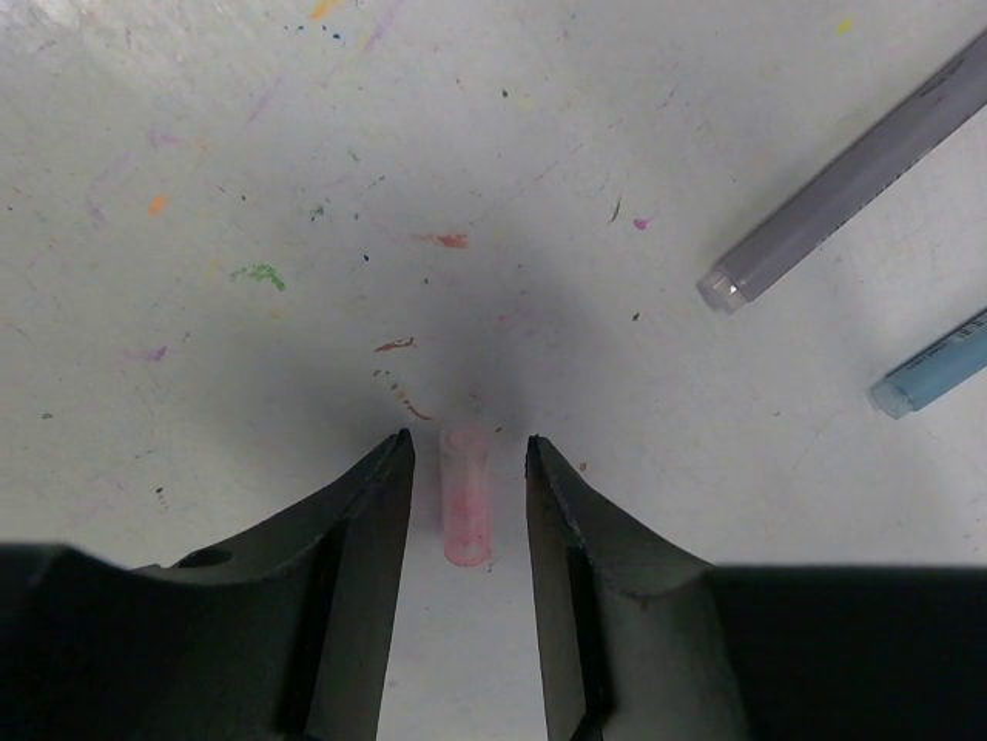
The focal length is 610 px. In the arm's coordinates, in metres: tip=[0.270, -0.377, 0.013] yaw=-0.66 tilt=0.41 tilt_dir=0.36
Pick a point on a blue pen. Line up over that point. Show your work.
Blue pen: pixel (958, 355)
Spot straight below the gripper: (464, 435)
Offset right in the picture ~ 0.132 m
Offset up in the picture ~ 0.015 m
Picture right, in the arm's axes = (cos(yaw), sin(yaw)) = (cos(-0.66), sin(-0.66)) = (0.790, -0.613)
Picture up, in the arm's axes = (-sin(yaw), cos(yaw)) = (0.613, 0.790)
Move = offset right * picture right + offset up * picture up = 0.132 * (0.790, -0.613) + 0.015 * (0.613, 0.790) = (0.113, -0.069) m
Goal = tip + move = (0.270, -0.377) + (0.113, -0.069) = (0.383, -0.446) m
Distance to move = sqrt(0.113**2 + (-0.069)**2) = 0.132 m
Lined up to begin with (within 0.02 m)? 0.132 >= 0.02, so no
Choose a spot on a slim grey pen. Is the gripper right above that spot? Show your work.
Slim grey pen: pixel (944, 104)
Spot straight below the gripper: (464, 435)
Offset right in the picture ~ 0.100 m
Offset up in the picture ~ 0.077 m
Picture right, in the arm's axes = (cos(yaw), sin(yaw)) = (cos(-0.66), sin(-0.66)) = (0.790, -0.613)
Picture up, in the arm's axes = (-sin(yaw), cos(yaw)) = (0.613, 0.790)
Move = offset right * picture right + offset up * picture up = 0.100 * (0.790, -0.613) + 0.077 * (0.613, 0.790) = (0.126, 0.000) m
Goal = tip + move = (0.270, -0.377) + (0.126, 0.000) = (0.396, -0.377) m
Distance to move = sqrt(0.126**2 + 0.000**2) = 0.126 m
Lined up (within 0.02 m)? 0.126 >= 0.02, so no
